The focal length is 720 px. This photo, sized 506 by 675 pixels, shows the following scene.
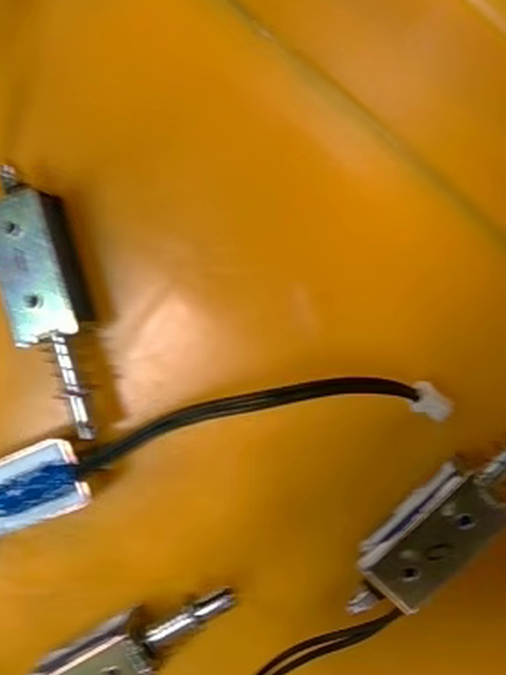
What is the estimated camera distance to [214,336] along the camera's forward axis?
155 millimetres

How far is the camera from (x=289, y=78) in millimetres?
149

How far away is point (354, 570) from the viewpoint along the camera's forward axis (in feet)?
0.51

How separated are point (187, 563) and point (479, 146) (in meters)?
0.11

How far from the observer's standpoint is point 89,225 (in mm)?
156

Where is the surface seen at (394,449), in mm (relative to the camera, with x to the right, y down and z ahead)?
(30, 24, 152)

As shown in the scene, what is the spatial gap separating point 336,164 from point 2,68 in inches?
2.97

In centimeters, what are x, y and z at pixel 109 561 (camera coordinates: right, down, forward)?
(-3.3, 5.2, 16.3)

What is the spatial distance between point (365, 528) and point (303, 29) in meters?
0.10

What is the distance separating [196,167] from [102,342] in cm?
4.3

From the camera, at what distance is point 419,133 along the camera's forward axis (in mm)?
134

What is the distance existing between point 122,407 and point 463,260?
79mm

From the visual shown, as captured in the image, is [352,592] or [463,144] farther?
[352,592]

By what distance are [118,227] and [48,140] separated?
2.4 cm

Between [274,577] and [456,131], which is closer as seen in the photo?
[456,131]

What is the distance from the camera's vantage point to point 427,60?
0.338ft

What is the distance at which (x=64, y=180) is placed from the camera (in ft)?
0.51

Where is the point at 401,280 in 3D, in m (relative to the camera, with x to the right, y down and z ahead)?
(0.031, -0.012, 0.149)

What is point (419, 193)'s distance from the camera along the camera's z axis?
14.7cm

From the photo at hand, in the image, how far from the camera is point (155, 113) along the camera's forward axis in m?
0.15
